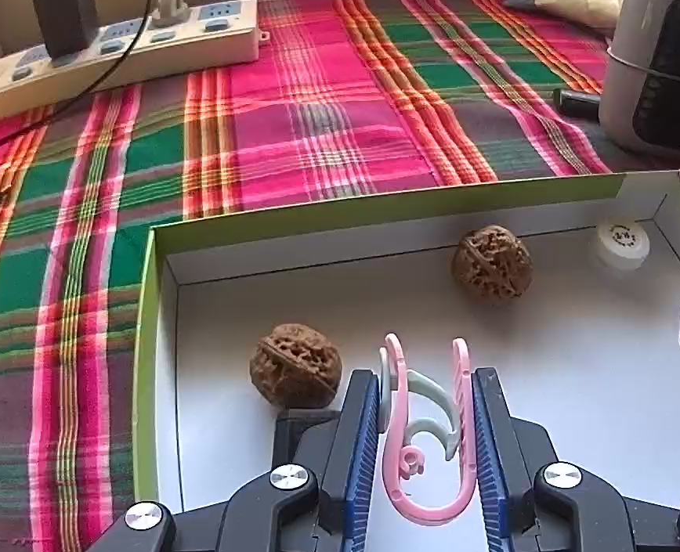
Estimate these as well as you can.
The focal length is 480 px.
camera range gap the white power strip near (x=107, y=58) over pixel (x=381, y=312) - 109 mm
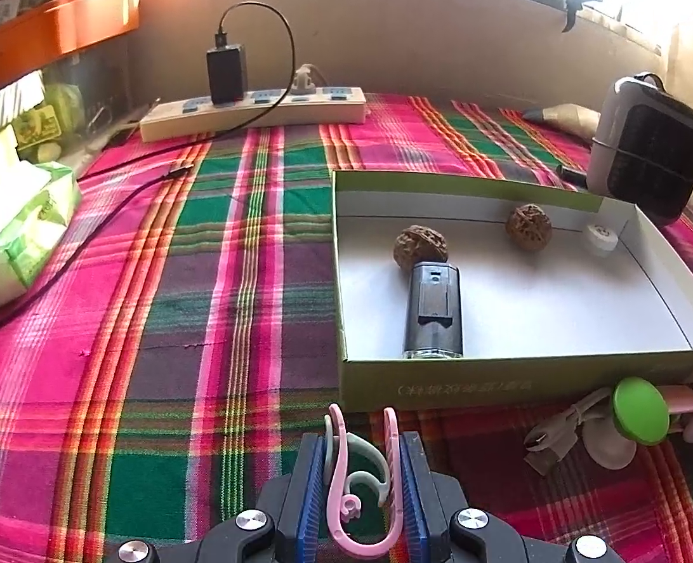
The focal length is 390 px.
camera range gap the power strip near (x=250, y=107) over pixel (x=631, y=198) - 91 mm
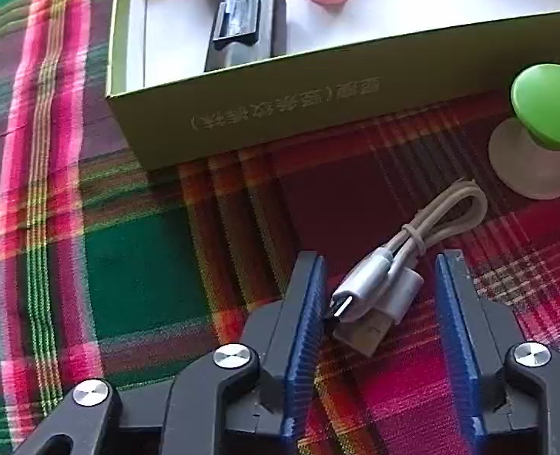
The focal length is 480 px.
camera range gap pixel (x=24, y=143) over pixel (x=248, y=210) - 24 mm
